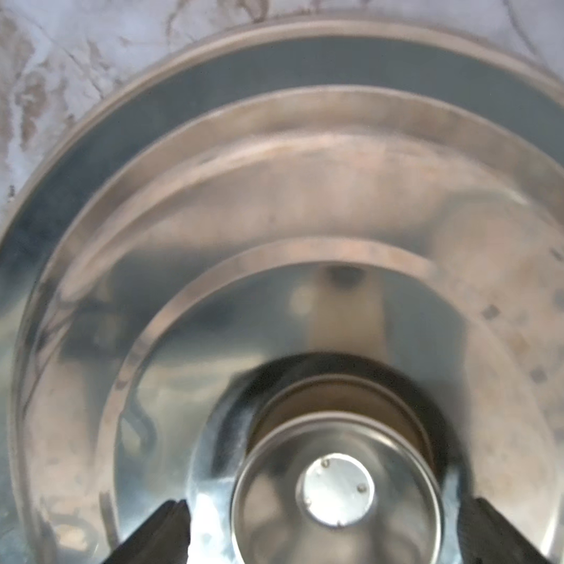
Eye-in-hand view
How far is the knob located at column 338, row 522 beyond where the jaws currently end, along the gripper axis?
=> 0.7 cm
